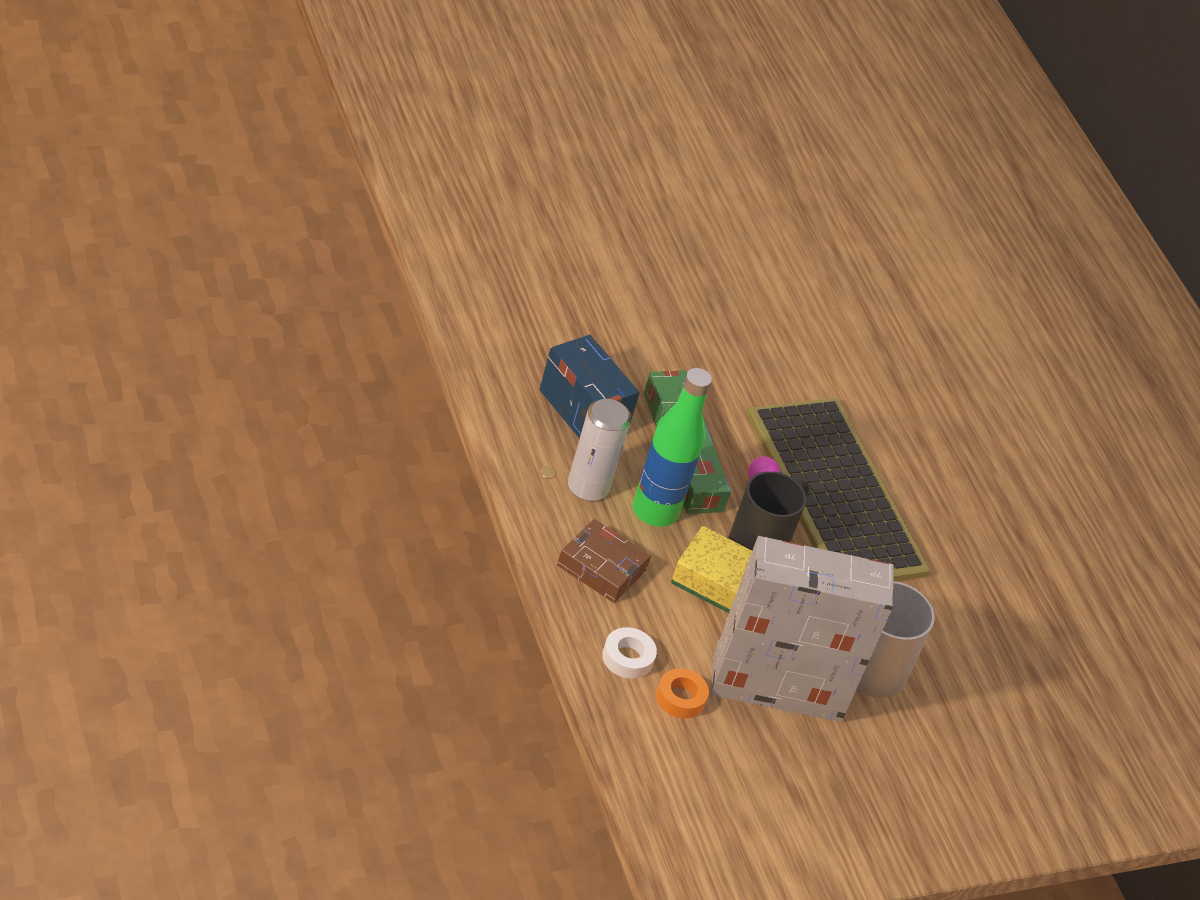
Tell me the distance from the camera to the mug seen at [769, 508]. A rough figure will do.
3.1 m
Has the box seen at [603, 560] got more than 6.3 m of space between it and the camera? Write 1 for yes and 0 for no.
0
What's the camera's distance to the spot at [908, 610]? A rough figure will do.
3.0 m
For this image, determine the depth of the spot at [1073, 377]. A rough figure will do.
3.4 m
